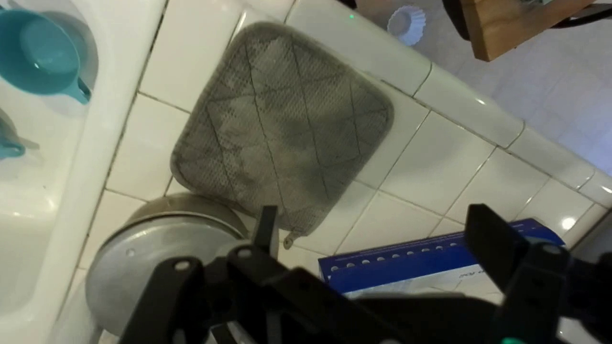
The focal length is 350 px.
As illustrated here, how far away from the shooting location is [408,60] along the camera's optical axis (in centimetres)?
36.0

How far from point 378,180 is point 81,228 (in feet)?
1.15

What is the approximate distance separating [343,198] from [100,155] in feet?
0.88

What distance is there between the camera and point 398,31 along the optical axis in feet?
3.81

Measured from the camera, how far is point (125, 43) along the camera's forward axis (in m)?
0.31

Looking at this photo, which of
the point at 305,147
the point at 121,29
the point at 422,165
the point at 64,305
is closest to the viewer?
the point at 121,29

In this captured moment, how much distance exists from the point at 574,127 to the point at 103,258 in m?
1.59

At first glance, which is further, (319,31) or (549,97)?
(549,97)

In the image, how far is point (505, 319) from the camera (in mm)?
77

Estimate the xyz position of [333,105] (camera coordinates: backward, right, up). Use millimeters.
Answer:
(-364, 27, 72)

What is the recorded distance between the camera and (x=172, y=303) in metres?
0.09

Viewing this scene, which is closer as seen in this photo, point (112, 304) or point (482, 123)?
point (112, 304)

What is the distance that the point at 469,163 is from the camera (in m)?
0.43

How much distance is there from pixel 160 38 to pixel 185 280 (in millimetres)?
280

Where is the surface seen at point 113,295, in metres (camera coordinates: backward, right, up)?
(-0.326, -0.181, -0.113)

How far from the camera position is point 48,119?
1.271 feet

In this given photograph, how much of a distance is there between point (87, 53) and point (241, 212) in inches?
8.83

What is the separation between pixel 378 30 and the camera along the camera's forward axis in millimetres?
345

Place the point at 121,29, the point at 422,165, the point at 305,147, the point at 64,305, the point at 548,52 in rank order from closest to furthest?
the point at 121,29
the point at 305,147
the point at 422,165
the point at 64,305
the point at 548,52

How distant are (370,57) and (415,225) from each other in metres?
0.23

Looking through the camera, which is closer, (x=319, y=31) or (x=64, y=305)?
(x=319, y=31)

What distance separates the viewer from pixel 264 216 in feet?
0.48

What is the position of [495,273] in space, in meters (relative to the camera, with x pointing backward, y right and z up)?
(-0.136, 0.073, -0.038)
